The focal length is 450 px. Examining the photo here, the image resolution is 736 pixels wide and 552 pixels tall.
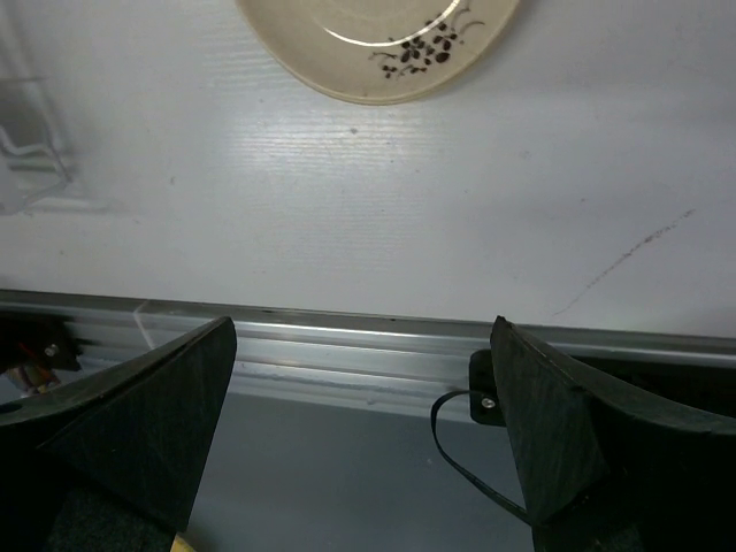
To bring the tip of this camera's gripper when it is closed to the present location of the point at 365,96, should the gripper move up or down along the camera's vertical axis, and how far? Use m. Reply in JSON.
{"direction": "up", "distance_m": 0.114}

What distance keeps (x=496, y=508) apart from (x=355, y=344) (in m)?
0.22

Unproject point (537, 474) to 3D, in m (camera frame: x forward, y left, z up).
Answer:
(0.106, -0.038, -0.047)

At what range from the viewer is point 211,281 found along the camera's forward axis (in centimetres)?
37.2

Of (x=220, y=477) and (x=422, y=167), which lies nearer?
(x=422, y=167)

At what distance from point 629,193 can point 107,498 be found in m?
0.27

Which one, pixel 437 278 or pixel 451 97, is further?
pixel 437 278

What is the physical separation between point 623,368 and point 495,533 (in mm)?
255

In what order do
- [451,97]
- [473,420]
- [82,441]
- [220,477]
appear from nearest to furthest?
[82,441] < [451,97] < [473,420] < [220,477]

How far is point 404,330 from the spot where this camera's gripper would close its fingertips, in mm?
197

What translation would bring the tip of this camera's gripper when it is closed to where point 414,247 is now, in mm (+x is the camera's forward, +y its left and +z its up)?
(153, -30, 36)

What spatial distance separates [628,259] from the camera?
0.876 ft

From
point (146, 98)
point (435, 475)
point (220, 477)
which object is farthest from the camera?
point (220, 477)

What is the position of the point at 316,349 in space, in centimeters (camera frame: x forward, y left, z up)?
(37.9, 5.0, -6.3)

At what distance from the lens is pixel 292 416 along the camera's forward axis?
1.436 ft

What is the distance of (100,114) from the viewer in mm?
313

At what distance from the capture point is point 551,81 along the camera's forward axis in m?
0.23

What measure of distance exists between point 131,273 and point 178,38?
0.21 metres

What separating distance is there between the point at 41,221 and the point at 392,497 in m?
0.42

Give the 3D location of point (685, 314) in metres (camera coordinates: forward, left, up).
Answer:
(0.276, -0.191, -0.025)

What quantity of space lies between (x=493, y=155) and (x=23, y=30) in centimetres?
31.6

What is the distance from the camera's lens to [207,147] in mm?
304

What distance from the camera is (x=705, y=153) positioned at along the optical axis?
22.7 centimetres

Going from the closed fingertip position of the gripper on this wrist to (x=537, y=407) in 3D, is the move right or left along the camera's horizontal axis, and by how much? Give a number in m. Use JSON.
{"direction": "right", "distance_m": 0.043}

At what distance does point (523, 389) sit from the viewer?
116mm

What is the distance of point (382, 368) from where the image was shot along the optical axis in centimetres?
37.0
